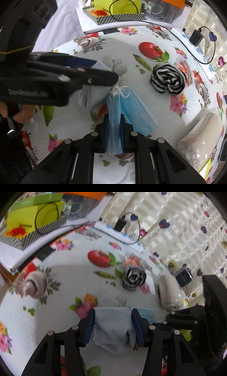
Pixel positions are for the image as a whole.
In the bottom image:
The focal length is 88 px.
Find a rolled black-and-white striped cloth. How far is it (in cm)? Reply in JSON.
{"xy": [134, 277], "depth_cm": 19.7}
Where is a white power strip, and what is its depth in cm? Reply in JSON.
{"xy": [120, 234], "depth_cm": 33.9}
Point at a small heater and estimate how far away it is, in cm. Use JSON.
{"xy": [183, 277], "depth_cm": 42.2}
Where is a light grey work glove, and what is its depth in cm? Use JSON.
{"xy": [113, 323], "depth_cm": 10.5}
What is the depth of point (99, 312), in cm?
11.3
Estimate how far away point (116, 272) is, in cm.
21.3
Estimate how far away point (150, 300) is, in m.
0.223
